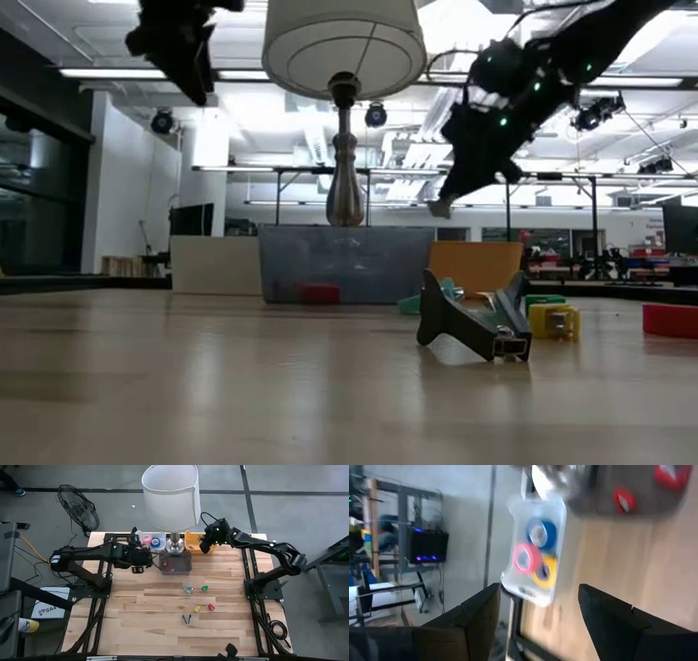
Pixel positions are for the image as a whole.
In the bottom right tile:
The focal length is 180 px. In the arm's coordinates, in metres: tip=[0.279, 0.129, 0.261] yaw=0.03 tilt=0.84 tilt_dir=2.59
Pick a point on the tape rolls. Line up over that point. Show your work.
Tape rolls: at (534, 552)
Where the gripper would land: (635, 583)
Gap right in the picture ≈ -0.153 m
Gap up in the picture ≈ 0.059 m
Picture right, in the arm's axes = (cos(yaw), sin(yaw)) = (cos(0.03), sin(0.03)) = (1.000, 0.030)
Picture up, in the arm's axes = (-sin(yaw), cos(yaw)) = (-0.030, 1.000)
Move = gap right * picture right + gap up * picture up = -0.153 * (1.000, 0.030) + 0.059 * (-0.030, 1.000) = (-0.155, 0.054) m
Goal = tip + move = (0.279, 0.129) + (-0.155, 0.054) = (0.124, 0.183) m
Distance to move = sqrt((-0.155)^2 + 0.054^2) = 0.164 m
Lined up already (within 0.02 m)? 0.164 >= 0.02, so no
